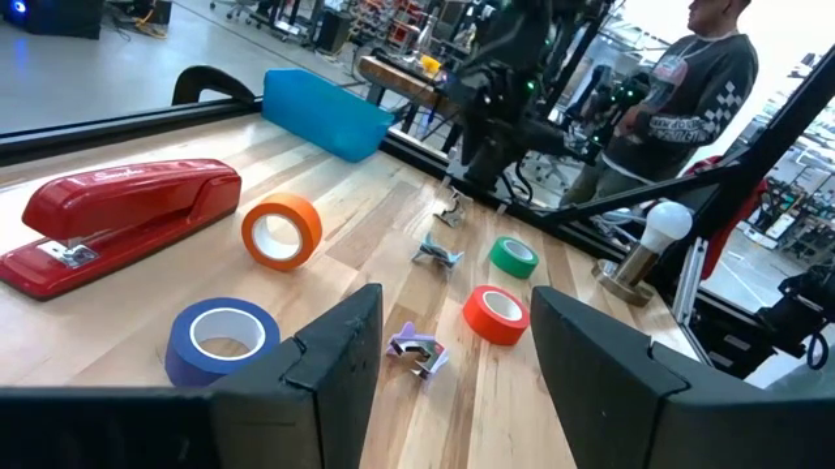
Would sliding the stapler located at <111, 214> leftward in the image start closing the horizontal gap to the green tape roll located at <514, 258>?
no
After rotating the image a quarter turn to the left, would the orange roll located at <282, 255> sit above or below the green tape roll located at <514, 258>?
below
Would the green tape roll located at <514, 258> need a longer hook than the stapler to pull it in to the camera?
yes
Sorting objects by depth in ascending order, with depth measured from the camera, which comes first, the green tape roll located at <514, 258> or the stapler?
the stapler
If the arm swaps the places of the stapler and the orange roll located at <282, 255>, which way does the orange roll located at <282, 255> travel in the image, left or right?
left
